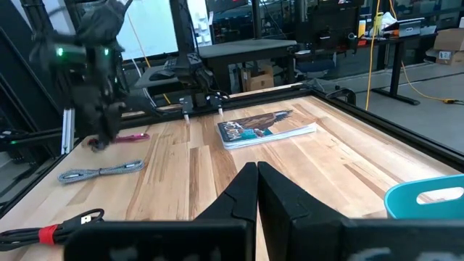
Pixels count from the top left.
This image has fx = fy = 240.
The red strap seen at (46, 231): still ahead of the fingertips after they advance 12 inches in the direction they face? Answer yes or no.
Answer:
No
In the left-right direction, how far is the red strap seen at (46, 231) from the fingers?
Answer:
Left 10.3 inches
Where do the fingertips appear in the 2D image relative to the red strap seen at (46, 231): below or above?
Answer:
Above
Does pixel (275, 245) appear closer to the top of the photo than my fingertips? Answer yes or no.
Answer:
No
